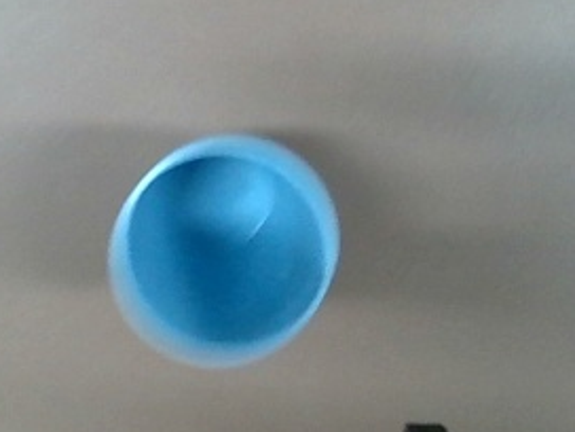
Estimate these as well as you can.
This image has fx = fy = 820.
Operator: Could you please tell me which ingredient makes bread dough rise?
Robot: Yeast
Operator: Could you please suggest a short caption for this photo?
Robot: Looking down on a round object
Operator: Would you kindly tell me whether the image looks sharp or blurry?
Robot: Rather soft and blurry
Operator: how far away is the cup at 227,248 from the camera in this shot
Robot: 39.7 cm
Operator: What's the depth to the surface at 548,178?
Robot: 40.7 cm
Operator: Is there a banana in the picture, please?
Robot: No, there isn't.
